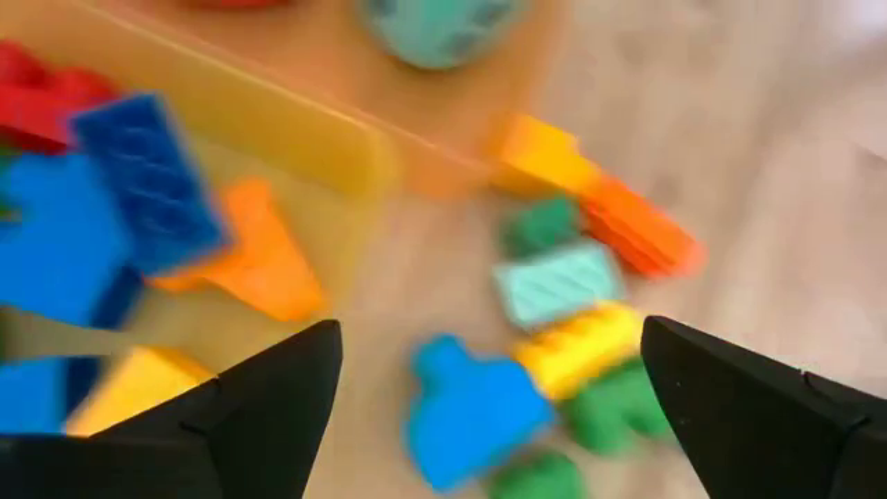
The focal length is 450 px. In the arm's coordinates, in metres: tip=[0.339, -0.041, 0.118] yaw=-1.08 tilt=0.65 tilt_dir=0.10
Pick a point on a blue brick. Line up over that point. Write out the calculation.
Blue brick: at (471, 408)
Where the gripper would land: (399, 350)
Offset right in the picture ~ 0.028 m
Offset up in the picture ~ -0.026 m
Picture right, in the arm's axes = (cos(yaw), sin(yaw)) = (cos(-1.08), sin(-1.08)) = (0.471, -0.882)
Picture up, in the arm's axes = (-sin(yaw), cos(yaw)) = (0.882, 0.471)
Move = offset right * picture right + offset up * picture up = 0.028 * (0.471, -0.882) + (-0.026) * (0.882, 0.471) = (-0.010, -0.037) m
Goal = tip + move = (0.339, -0.041) + (-0.010, -0.037) = (0.329, -0.078) m
Distance to move = sqrt((-0.010)**2 + (-0.037)**2) = 0.038 m
Lined up to begin with (within 0.02 m)? 0.038 >= 0.02, so no
